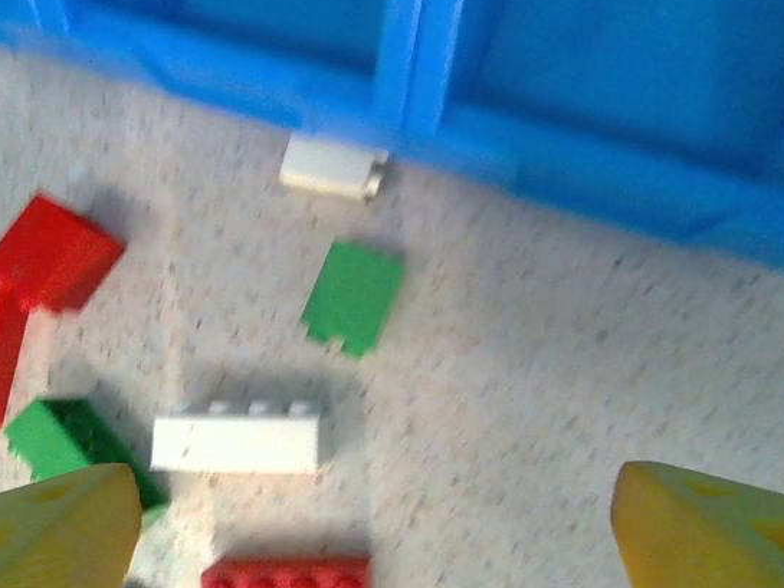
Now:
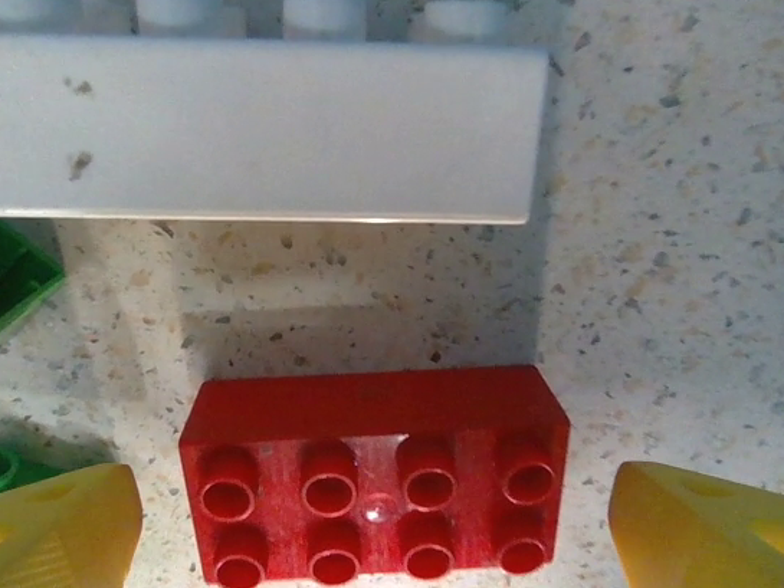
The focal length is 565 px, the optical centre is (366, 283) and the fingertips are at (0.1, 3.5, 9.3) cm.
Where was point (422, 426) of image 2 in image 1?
[303, 572]
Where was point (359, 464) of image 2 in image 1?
out of view
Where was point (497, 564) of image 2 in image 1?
out of view
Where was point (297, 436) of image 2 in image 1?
[251, 575]
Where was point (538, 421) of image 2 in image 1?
[353, 570]
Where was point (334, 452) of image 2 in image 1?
[264, 581]
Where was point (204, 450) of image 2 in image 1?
[210, 580]
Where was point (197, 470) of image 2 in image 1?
out of view
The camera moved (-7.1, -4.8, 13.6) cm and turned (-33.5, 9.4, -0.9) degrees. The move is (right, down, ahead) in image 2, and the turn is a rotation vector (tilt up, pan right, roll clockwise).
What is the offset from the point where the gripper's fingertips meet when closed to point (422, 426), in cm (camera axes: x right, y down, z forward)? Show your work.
Same point in image 1: (303, 572)
Lens distortion: small
Corrected for the turn = (303, 572) rotated by (33.5, -9.4, 0.9) degrees = (214, 220)
Disparity in x = 214 − 422 = -208 px
Pixels from centre = 214 − 366 = -152 px
Depth = (focal length × move right − pixels from centre × move ahead) / disparity = (565 × (-7.1) − (-152) × 13.6) / (-208) = (-4011.5 − (-2067.2)) / (-208) = -1944.3 / (-208) = 9.3 cm
Right of the camera = (x − centre x) × depth / focal length = (422 − 366) × 9.3 / 565 = 0.9 cm
Down from the camera = (y − centre y) × depth / focal length = (426 − 283) × 9.3 / 565 = 2.4 cm
Offset = (right, down, depth) − fingertips = (0.9, 2.4, 9.3) − (0.1, 3.5, 9.3) = (0.8, -1.1, 0.0) cm
Between the fingers? maybe
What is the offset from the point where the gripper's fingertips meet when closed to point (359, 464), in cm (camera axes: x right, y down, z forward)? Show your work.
Same point in image 1: out of view, so can't triangulate
Estimated depth ≈ 9.3 cm
Right of the camera = (x − centre x) × depth / focal length = (359 − 366) × 9.3 / 565 = -0.1 cm
Down from the camera = (y − centre y) × depth / focal length = (464 − 283) × 9.3 / 565 = 3.0 cm
Offset = (right, down, depth) − fingertips = (-0.1, 3.0, 9.3) − (0.1, 3.5, 9.3) = (-0.2, -0.5, 0.0) cm
Between the fingers? yes
